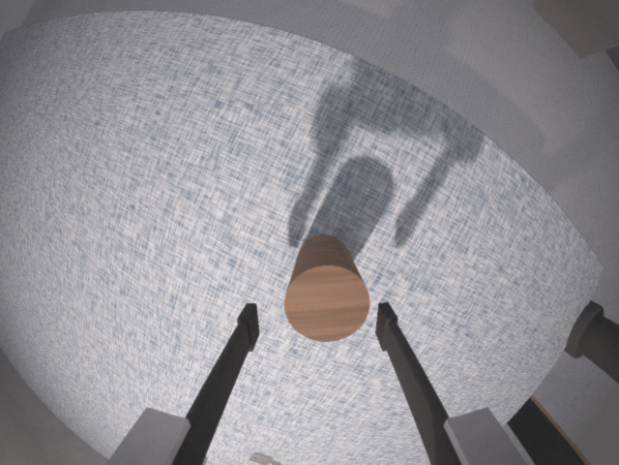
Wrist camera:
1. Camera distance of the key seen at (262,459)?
23.8cm
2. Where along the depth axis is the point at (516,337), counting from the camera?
19.9cm
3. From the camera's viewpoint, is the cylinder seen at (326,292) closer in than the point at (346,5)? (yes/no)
yes
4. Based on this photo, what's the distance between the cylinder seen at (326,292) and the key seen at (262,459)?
31.6cm
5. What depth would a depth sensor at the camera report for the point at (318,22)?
87.1cm
